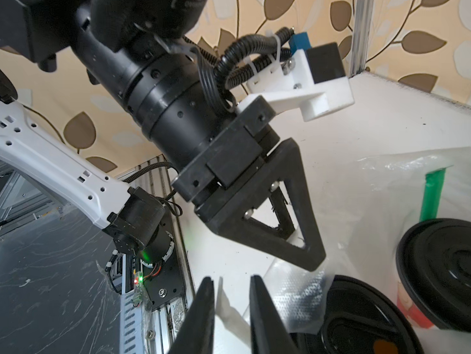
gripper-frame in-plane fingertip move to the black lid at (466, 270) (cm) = 16 to the right; 4 down
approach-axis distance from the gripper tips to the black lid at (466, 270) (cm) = 4
